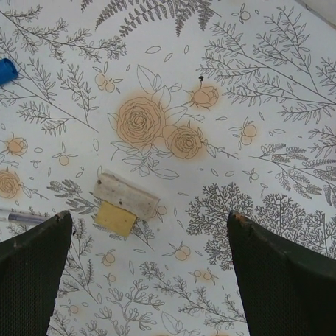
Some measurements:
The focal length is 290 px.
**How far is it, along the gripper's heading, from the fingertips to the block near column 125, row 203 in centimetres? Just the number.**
6.1

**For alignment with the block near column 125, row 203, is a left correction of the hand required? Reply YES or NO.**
YES.

